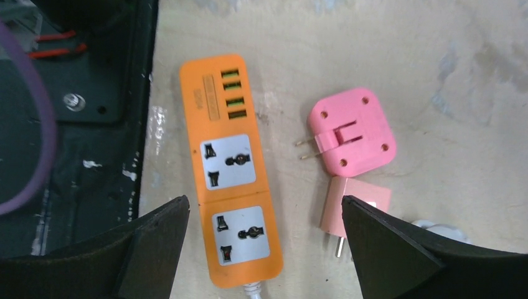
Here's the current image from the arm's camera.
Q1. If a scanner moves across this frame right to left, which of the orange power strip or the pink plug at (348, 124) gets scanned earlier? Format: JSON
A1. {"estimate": "the pink plug"}

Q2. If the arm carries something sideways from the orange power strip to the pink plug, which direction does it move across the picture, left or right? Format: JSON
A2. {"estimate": "right"}

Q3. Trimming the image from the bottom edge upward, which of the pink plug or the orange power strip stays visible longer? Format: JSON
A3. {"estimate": "the pink plug"}

